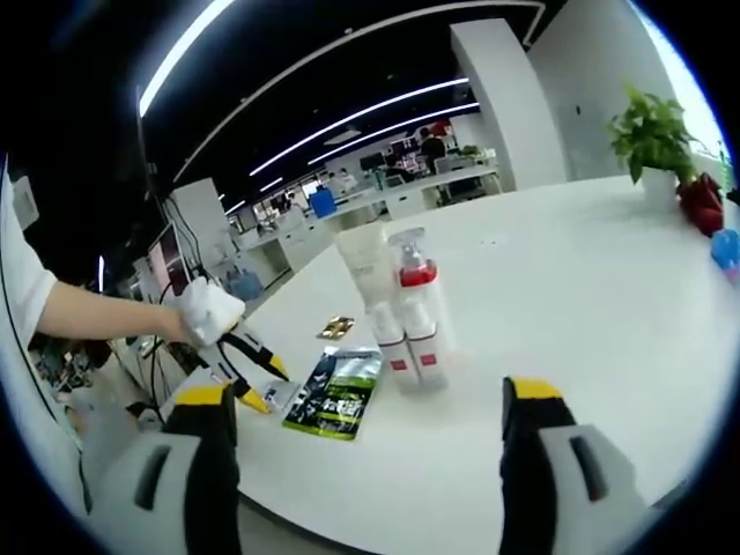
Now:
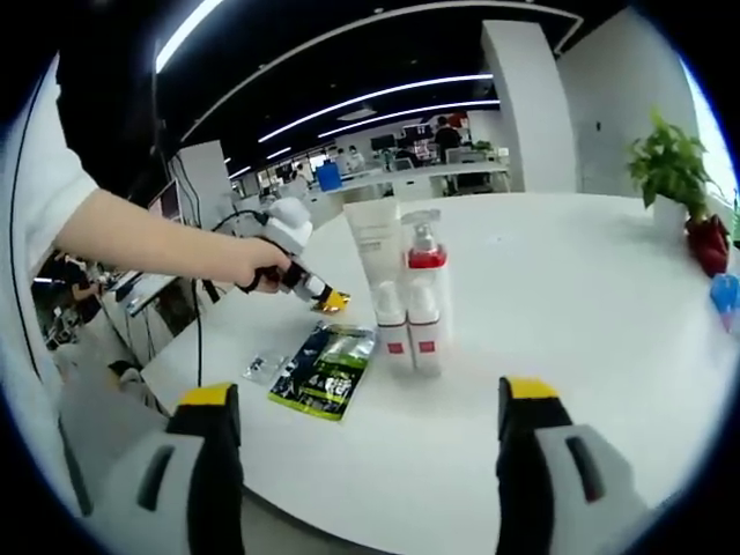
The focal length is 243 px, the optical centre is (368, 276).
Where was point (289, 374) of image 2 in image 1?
[302, 401]
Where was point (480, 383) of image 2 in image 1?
[485, 388]
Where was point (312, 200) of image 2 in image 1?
[309, 228]
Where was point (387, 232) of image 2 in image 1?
[376, 256]
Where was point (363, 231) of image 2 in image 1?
[354, 258]
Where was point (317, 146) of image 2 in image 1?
[308, 173]
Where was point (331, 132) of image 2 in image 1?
[320, 157]
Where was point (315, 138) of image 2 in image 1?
[305, 165]
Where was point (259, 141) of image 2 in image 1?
[250, 175]
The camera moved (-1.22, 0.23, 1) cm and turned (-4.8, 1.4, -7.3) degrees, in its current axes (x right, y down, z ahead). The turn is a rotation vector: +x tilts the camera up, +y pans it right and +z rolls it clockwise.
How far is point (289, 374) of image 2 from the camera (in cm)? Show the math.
In image 1: (302, 401)
Lens distortion: too large to triangulate
Estimated depth ≈ 29.7 cm
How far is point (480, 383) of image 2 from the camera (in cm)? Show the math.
In image 1: (485, 388)
Lens distortion: too large to triangulate
Estimated depth ≈ 21.9 cm
